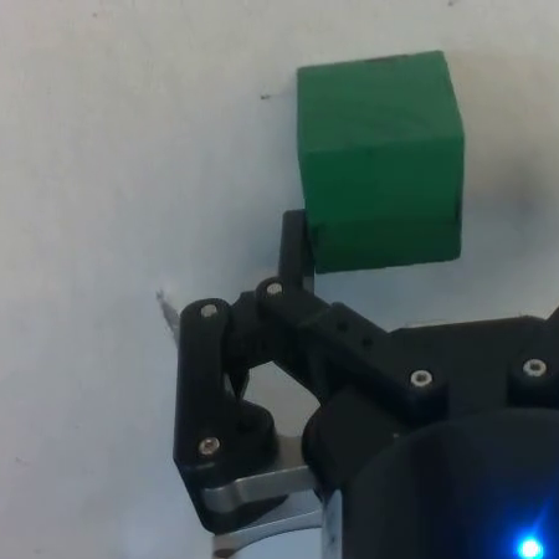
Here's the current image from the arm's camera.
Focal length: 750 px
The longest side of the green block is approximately 6.7 centimeters.
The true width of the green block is 4.8 centimeters.
